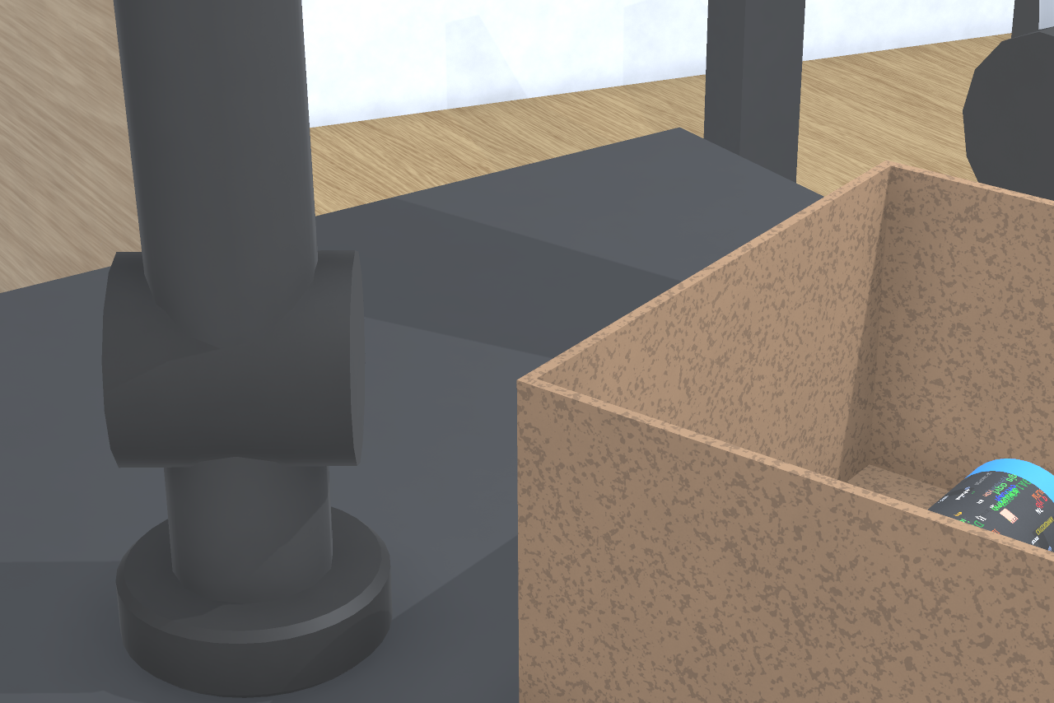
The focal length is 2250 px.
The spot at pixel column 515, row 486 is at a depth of 1.161 m.
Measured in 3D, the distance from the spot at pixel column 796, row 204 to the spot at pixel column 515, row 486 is 0.424 m.
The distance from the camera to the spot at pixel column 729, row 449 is 0.840 m.
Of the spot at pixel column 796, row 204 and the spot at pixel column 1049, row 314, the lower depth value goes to the spot at pixel column 1049, row 314.
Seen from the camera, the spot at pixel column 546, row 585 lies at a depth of 0.924 m.
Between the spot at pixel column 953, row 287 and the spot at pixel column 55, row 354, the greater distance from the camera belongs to the spot at pixel column 55, row 354.
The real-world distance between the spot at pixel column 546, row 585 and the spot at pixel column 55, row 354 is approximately 0.481 m.
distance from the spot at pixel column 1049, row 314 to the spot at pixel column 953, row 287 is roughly 0.051 m
